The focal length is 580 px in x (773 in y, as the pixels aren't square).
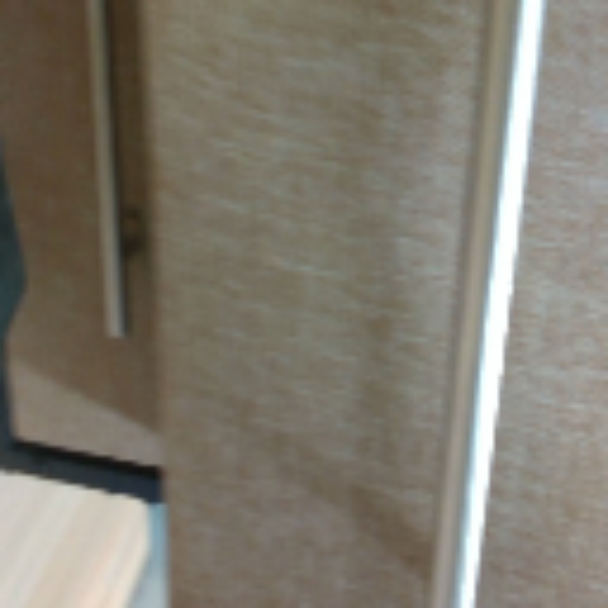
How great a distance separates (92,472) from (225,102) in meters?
0.32

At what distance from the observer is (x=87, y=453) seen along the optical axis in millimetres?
435

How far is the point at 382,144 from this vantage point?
16.8 cm

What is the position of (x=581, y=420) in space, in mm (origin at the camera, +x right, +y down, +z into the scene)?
(77, 25, 166)

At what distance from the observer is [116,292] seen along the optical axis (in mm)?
374

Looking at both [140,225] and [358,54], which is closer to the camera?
[358,54]

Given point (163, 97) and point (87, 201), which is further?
point (87, 201)

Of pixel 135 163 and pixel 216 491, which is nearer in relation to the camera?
pixel 216 491

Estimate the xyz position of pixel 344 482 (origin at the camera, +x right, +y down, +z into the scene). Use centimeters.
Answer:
(1.3, 4.4, 19.4)

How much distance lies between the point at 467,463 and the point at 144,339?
292 millimetres

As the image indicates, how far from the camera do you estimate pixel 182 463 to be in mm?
207

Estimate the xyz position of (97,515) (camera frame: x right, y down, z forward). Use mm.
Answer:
(-231, 177, 658)

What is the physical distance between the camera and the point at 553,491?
17.2 centimetres

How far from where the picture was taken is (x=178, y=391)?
0.20m

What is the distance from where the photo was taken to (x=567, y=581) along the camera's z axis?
176mm

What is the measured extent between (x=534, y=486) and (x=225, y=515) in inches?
4.03

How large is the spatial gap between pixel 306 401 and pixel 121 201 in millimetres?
221

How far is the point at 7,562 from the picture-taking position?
0.49 m

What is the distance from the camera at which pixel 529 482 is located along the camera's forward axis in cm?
17.3

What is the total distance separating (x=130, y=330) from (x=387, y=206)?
0.833ft

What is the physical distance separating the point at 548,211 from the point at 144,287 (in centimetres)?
29.2
